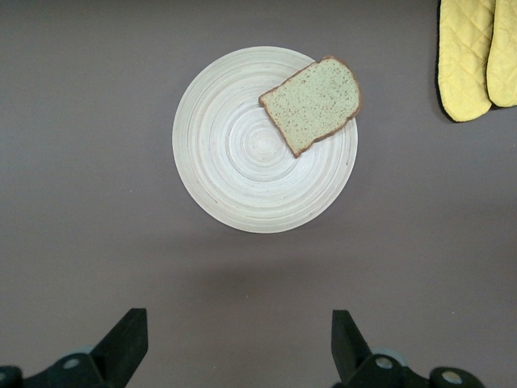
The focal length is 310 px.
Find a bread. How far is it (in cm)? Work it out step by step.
Location: (311, 104)
Endpoints: (276, 128), (354, 77)
Apparent size = √((354 - 276)² + (128 - 77)²) = 93 px
True size ≈ 14.2 cm
Depth = focal length · true size / apparent size = 310 · 14.2 / 93 = 47.3 cm
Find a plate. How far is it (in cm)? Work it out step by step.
Location: (243, 162)
Endpoints: (208, 66), (314, 217)
Apparent size = √((314 - 208)² + (217 - 66)²) = 184 px
True size ≈ 30.0 cm
Depth = focal length · true size / apparent size = 310 · 30.0 / 184 = 50.5 cm
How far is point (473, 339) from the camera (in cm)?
58.2
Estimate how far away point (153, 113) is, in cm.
54.0
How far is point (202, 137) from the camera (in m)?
0.524
